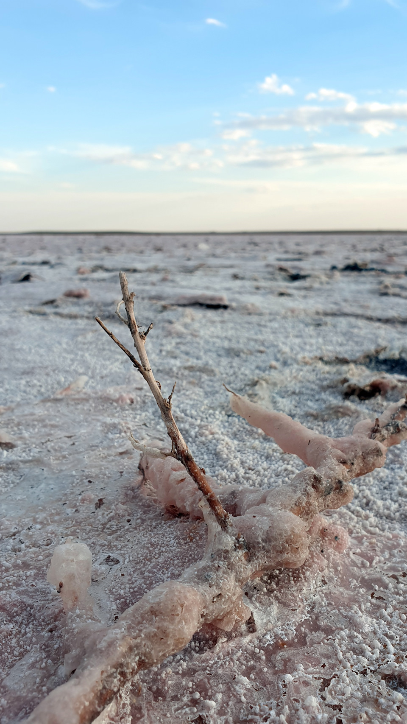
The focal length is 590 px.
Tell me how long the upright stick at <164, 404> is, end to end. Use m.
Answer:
0.147 m
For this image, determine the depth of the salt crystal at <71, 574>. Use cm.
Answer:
32.3 cm
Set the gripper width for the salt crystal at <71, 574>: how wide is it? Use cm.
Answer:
2.5 cm
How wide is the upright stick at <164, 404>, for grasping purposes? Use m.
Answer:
0.007 m
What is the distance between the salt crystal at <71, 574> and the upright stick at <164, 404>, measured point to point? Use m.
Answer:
0.107 m
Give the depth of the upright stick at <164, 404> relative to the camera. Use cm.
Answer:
31.4 cm
